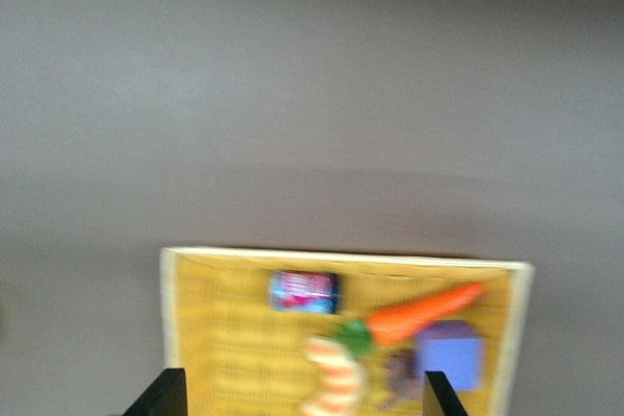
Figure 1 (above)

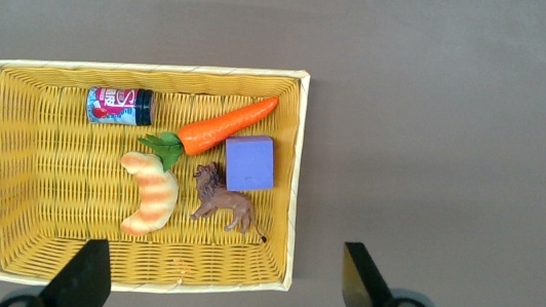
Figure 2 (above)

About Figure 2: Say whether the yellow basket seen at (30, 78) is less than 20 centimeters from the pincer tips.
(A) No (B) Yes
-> A
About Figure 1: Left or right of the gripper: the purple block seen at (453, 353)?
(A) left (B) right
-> B
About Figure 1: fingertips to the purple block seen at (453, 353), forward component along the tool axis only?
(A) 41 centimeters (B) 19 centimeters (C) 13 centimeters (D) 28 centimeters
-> D
